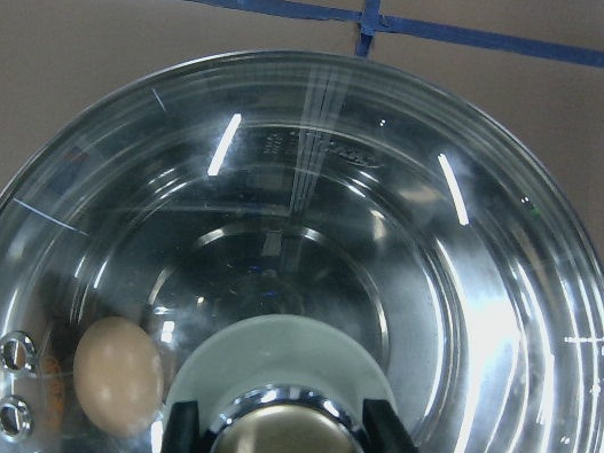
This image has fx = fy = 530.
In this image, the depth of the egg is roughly 225 mm.
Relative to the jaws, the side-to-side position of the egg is 63 mm left.
